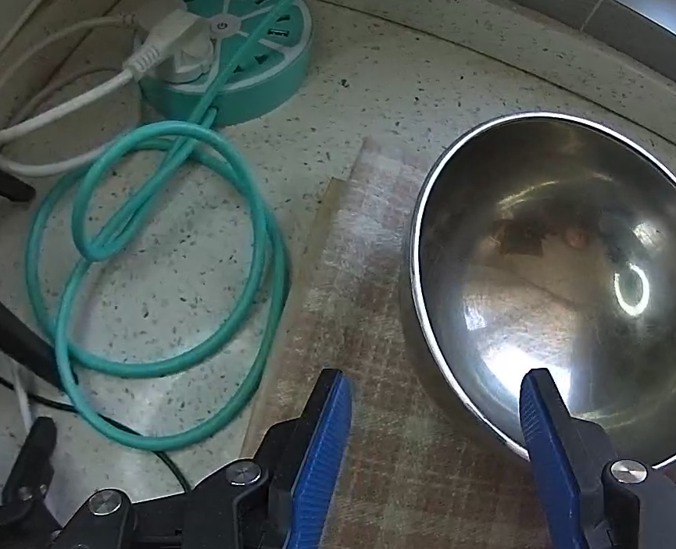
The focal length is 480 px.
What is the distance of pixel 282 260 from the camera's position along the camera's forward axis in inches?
9.54

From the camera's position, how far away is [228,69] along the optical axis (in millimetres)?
243

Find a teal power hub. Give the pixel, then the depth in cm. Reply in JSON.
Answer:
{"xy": [226, 50], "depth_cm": 25.8}

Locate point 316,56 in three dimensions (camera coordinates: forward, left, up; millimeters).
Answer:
(302, 20, 146)

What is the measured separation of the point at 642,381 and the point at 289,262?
176 millimetres

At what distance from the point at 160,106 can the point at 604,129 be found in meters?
0.24

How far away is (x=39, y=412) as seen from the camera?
0.670ft

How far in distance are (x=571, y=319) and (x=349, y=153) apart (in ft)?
0.52

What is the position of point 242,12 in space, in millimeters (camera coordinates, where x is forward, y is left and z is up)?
(273, 68, 165)

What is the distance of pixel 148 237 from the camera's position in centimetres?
24.6

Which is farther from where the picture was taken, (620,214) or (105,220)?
(105,220)

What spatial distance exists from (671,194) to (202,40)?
0.25 metres

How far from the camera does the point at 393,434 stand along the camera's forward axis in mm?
191

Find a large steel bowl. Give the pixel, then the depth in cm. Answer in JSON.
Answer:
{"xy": [574, 276], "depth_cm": 18.4}

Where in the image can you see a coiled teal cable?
[163,276]

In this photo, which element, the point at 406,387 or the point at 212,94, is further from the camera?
the point at 212,94

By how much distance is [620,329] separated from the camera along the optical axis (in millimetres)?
176

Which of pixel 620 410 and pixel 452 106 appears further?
pixel 452 106

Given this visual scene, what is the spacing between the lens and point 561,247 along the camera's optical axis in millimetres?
185

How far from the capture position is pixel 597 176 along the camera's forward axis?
0.599 feet
